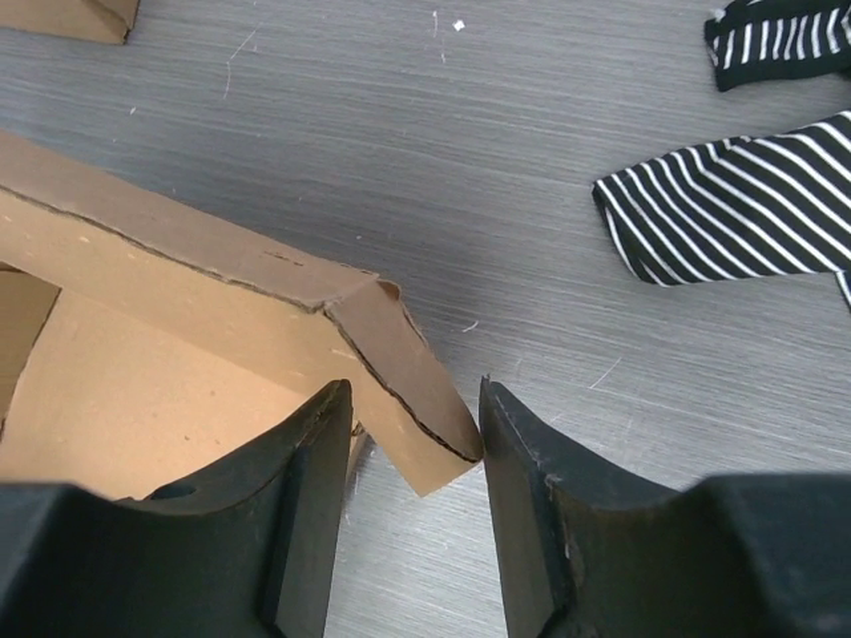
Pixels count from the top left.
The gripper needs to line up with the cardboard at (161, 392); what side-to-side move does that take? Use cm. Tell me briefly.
Measured sideways from the fingers, the position of the cardboard at (161, 392) is 18.2 centimetres left.
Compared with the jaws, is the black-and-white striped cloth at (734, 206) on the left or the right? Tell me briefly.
Relative to the end effector, the black-and-white striped cloth at (734, 206) falls on the right.
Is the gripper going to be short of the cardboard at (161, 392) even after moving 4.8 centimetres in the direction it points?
Yep.
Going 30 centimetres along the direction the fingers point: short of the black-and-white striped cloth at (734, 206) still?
Nope.
